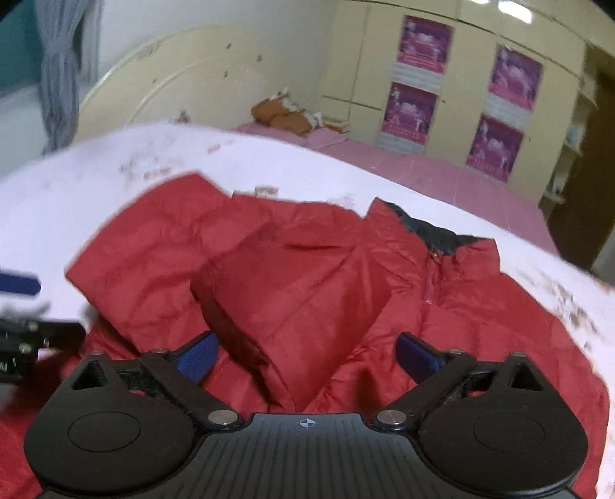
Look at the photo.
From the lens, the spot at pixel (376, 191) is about 45 cm away.
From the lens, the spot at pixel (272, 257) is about 18 cm away.
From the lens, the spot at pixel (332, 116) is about 222 cm away.
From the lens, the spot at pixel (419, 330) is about 22 cm away.
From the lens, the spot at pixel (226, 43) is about 107 cm away.
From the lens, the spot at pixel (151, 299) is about 17 cm away.
